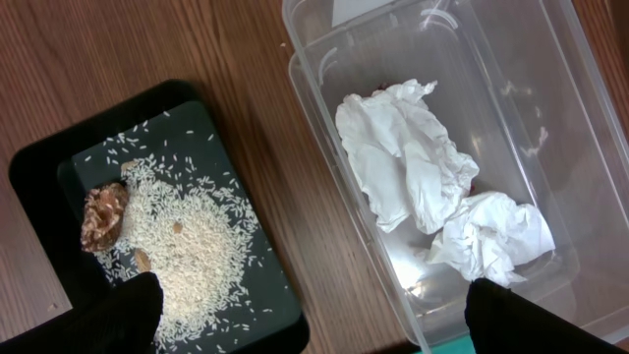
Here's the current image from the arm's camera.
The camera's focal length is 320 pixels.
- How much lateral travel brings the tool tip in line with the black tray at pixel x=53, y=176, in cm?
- left: 25.9 cm
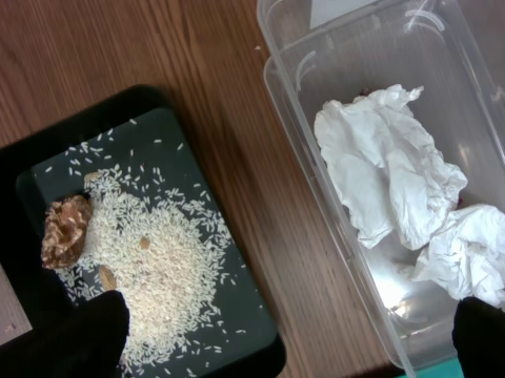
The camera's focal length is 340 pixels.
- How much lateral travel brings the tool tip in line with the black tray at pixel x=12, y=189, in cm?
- left: 25.7 cm
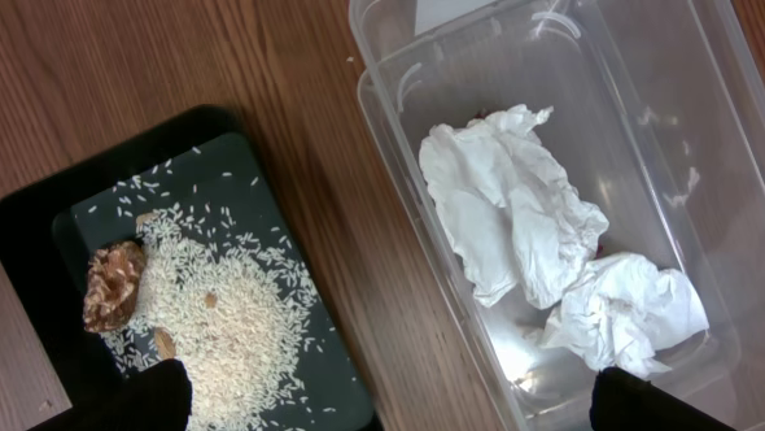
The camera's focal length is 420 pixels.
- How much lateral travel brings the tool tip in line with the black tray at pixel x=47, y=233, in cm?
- left: 25.9 cm
